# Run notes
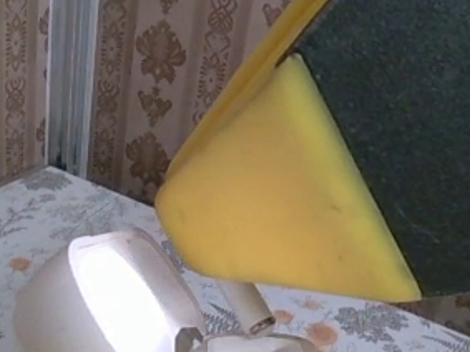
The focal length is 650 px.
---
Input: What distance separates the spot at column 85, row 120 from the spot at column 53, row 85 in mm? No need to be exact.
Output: 58
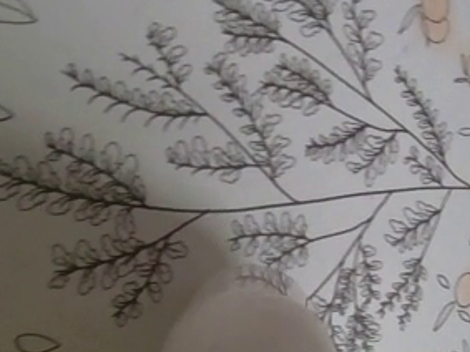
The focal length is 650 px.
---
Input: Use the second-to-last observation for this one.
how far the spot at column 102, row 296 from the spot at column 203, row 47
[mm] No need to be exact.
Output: 686
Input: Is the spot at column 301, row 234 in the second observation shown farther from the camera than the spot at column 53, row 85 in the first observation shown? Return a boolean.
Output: false
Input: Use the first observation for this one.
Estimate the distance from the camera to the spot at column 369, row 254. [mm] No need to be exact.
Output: 81
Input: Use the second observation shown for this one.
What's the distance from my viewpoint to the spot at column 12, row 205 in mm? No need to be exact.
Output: 100
